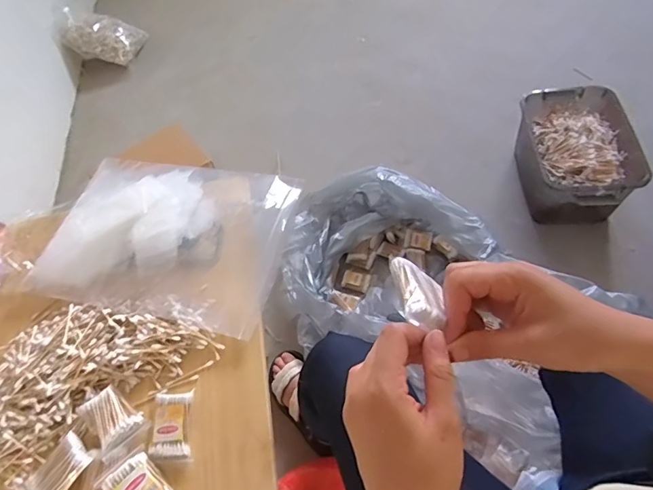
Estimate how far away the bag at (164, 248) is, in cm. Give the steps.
Edges: (58, 227), (275, 275)
Actual size ≈ 36.3 cm
Size in the image = sqrt((275 - 58)^2 + (275 - 227)^2) = 222 px
Focal length ≈ 440 px
Distance = focal length * actual size / size in the image = 440 * 36.3 / 222 = 71.9 cm
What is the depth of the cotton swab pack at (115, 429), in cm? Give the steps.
Edges: (102, 460), (146, 419)
Actual size ≈ 7.8 cm
Size in the image = sqrt((146 - 102)^2 + (460 - 419)^2) = 60 px
Distance = focal length * actual size / size in the image = 440 * 7.8 / 60 = 57.2 cm
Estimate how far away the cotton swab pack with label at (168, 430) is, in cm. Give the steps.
Edges: (173, 393), (169, 460)
Actual size ≈ 8.6 cm
Size in the image = sqrt((173 - 169)^2 + (460 - 393)^2) = 67 px
Distance = focal length * actual size / size in the image = 440 * 8.6 / 67 = 56.5 cm
